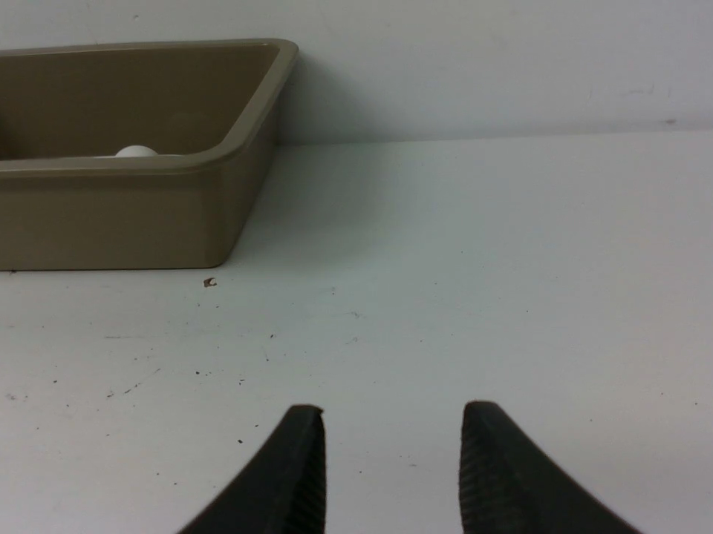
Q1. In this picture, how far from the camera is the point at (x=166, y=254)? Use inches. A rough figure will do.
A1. Maybe 17 in.

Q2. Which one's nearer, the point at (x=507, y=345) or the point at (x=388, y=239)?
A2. That would be the point at (x=507, y=345).

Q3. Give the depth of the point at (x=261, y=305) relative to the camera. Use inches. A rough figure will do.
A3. Its depth is about 16 in.

